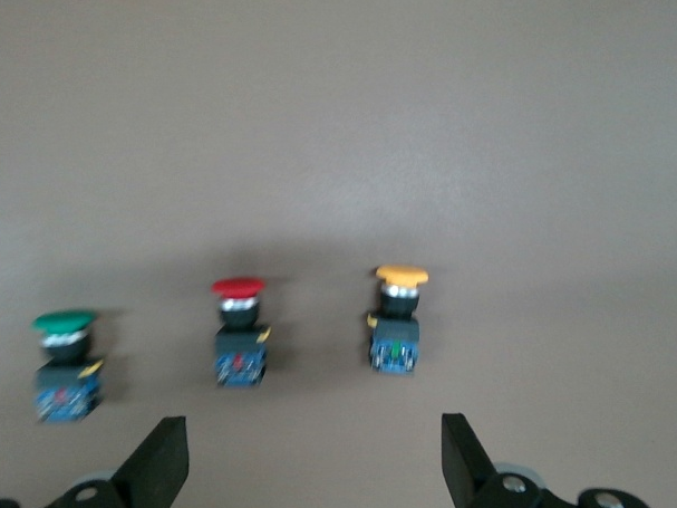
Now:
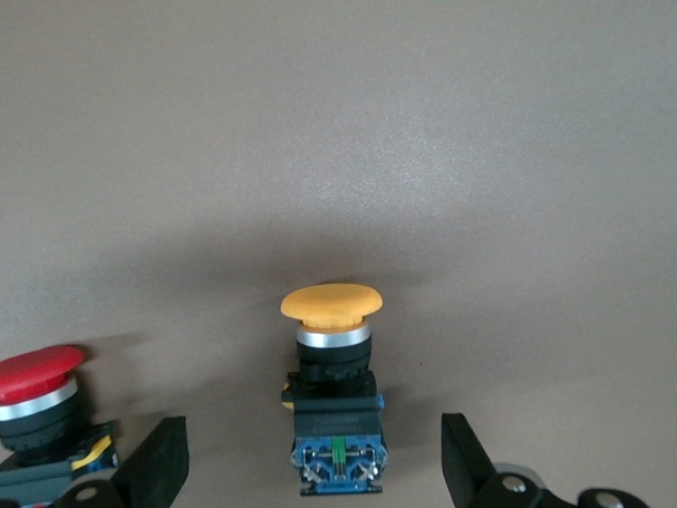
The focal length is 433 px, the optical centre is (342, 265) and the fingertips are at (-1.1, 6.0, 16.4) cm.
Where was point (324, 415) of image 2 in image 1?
[392, 328]
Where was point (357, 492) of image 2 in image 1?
[400, 374]
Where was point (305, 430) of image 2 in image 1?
[381, 335]
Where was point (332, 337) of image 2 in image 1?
[401, 291]
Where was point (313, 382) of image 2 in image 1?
[387, 312]
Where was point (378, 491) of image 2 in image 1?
[411, 375]
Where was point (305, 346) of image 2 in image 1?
[385, 294]
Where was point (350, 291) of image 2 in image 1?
[413, 269]
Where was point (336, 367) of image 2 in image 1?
[400, 307]
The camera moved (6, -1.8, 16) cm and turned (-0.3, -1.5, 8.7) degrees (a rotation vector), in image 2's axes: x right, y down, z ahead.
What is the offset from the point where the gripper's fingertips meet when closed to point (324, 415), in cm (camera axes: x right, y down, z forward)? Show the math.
In image 1: (392, 328)
Lens distortion: small
Without the rotation = (392, 328) rotated by (0.3, 1.5, -8.7) degrees = (412, 317)
Parallax in y = 317 - 415 = -98 px
Pixels from centre = 317 - 265 = 52 px
Depth = (focal length * move down - pixels from centre * move ahead) / parallax = (433 * (-1.8) - 52 * 16) / (-98) = (-779.4 - 832) / (-98) = -1611.4 / (-98) = 16.4 cm
Right of the camera = (x - centre x) * depth / focal length = (324 - 342) * 16.4 / 433 = -0.7 cm
Down from the camera = (y - centre y) * depth / focal length = (415 - 265) * 16.4 / 433 = 5.7 cm
From the fingertips = (right, down, depth) - fingertips = (-0.7, 5.7, 16.4) - (-1.1, 6.0, 16.4) = (0.4, -0.3, 0.0) cm
Would closing now pinch that exact spot? yes
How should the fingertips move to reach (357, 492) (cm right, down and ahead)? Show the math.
In image 1: (400, 374)
Lens distortion: small
Without the rotation = (400, 374) rotated by (0.3, 1.5, -8.7) degrees = (427, 361)
Parallax in y = 361 - 492 = -131 px
Pixels from centre = 361 - 265 = 96 px
Depth = (focal length * move down - pixels from centre * move ahead) / parallax = (433 * (-1.8) - 96 * 16) / (-131) = (-779.4 - 1536) / (-131) = -2315.4 / (-131) = 17.7 cm
Right of the camera = (x - centre x) * depth / focal length = (357 - 342) * 17.7 / 433 = 0.6 cm
Down from the camera = (y - centre y) * depth / focal length = (492 - 265) * 17.7 / 433 = 9.3 cm
From the fingertips = (right, down, depth) - fingertips = (0.6, 9.3, 17.7) - (-1.1, 6.0, 16.4) = (1.7, 3.3, 1.3) cm
Would closing now pinch that exact spot? no
